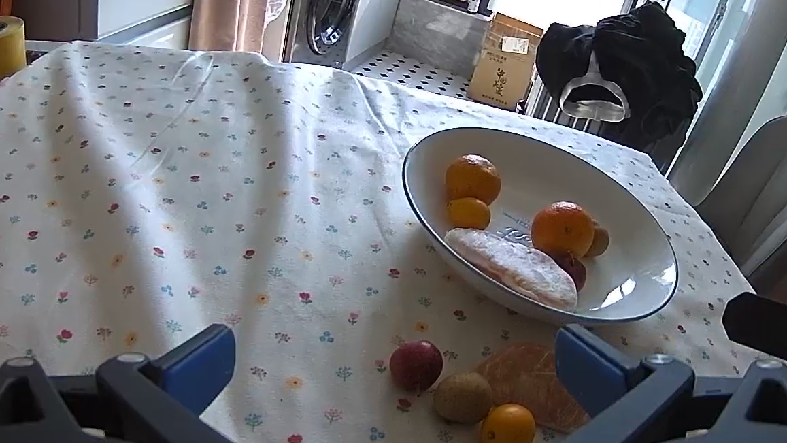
Estimate the small orange at (x=469, y=177)'s real width, not how big it looks in the image. Use cm. Format: JSON
=> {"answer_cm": 3.9}
How far is the small orange at (x=469, y=177) from where the picture was taken (cm)? Format: JSON
=> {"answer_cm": 34.9}
